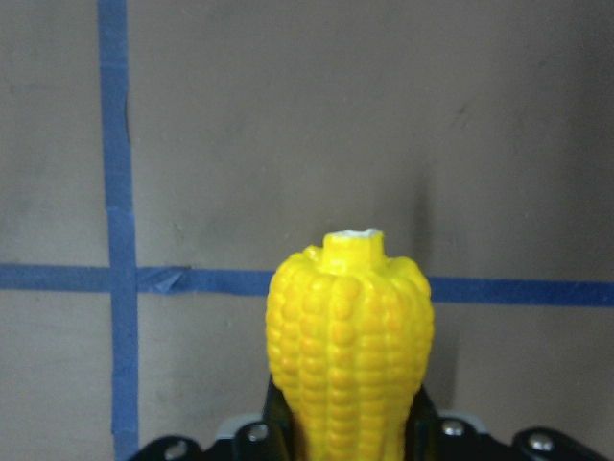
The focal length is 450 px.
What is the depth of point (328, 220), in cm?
16.6
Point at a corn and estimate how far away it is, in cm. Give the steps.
Location: (350, 309)
Opposite edges: (267, 345), (430, 345)
Span in the image = 430 - 267 = 163 px
Physical span ≈ 4.6 cm
Depth = focal length · physical span / span in the image = 450 · 4.6 / 163 = 12.7 cm
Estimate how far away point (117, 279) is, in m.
0.168
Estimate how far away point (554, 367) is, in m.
0.176
